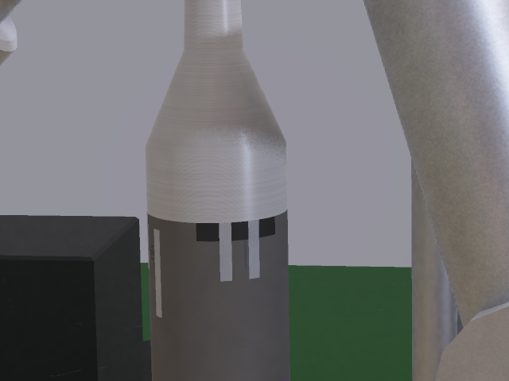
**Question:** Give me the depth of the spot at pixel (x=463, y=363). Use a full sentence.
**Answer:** The depth at the spot at pixel (x=463, y=363) is 0.63 metres.

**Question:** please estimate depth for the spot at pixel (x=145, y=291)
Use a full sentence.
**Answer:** As far as I can tell, the spot at pixel (x=145, y=291) is 5.28 metres from the camera.

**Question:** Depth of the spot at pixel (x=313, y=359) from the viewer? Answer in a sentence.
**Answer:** The camera's distance to the spot at pixel (x=313, y=359) comes out to 4.55 metres.

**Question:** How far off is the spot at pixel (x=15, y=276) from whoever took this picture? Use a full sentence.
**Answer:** Seen from the camera, the spot at pixel (x=15, y=276) lies at a depth of 2.08 metres.

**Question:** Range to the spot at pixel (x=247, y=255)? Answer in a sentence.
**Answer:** The camera's distance to the spot at pixel (x=247, y=255) comes out to 0.98 metres.

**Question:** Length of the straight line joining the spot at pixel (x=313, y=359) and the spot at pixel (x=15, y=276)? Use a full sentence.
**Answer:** The distance separating the spot at pixel (x=313, y=359) and the spot at pixel (x=15, y=276) is roughly 2.53 metres.

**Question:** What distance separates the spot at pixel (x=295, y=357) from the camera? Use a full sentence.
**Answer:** From the viewpoint of this photo, the spot at pixel (x=295, y=357) is 4.57 metres away.

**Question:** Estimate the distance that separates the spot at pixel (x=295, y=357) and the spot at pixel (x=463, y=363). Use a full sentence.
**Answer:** The 3D distance between the spot at pixel (x=295, y=357) and the spot at pixel (x=463, y=363) comes to 3.96 metres.

